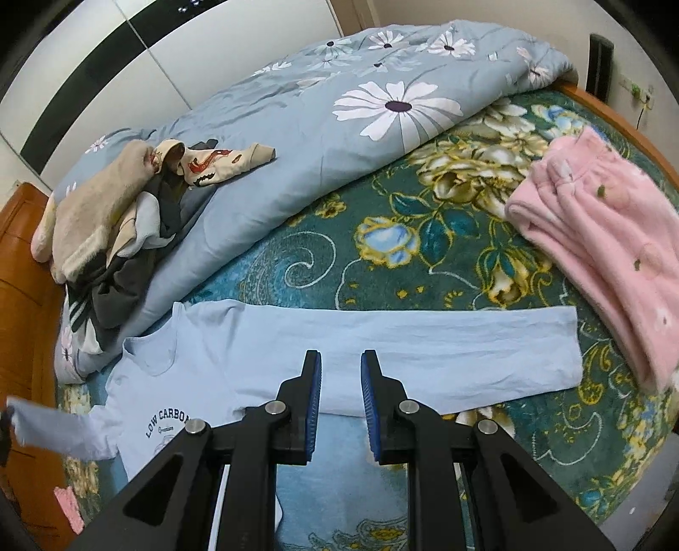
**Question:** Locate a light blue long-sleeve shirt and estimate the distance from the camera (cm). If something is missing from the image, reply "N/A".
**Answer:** <212, 373>, 28.3 cm

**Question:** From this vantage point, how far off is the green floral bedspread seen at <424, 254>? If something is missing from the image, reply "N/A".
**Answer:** 27.4 cm

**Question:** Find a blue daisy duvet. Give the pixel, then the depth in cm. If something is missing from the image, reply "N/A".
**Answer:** <339, 127>, 34.4 cm

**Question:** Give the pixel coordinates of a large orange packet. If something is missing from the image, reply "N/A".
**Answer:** N/A

